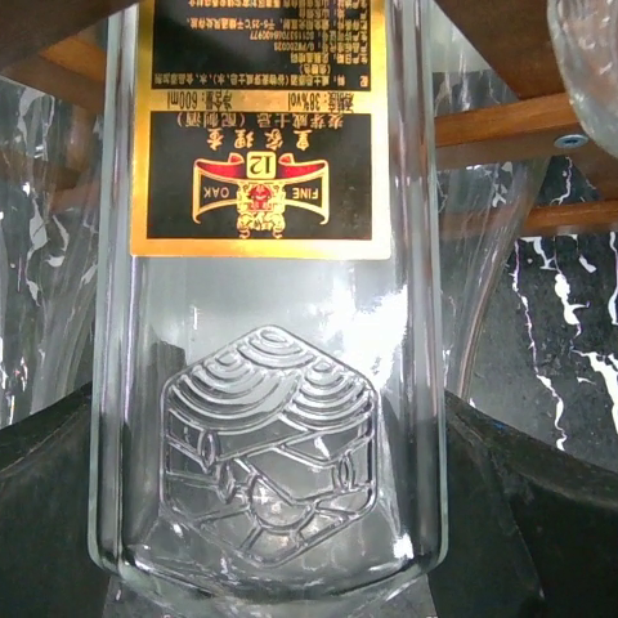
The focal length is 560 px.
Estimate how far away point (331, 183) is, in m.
0.099
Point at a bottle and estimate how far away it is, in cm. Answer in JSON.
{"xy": [269, 475], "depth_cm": 9.5}
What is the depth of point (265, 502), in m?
0.095
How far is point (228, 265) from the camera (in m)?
0.099
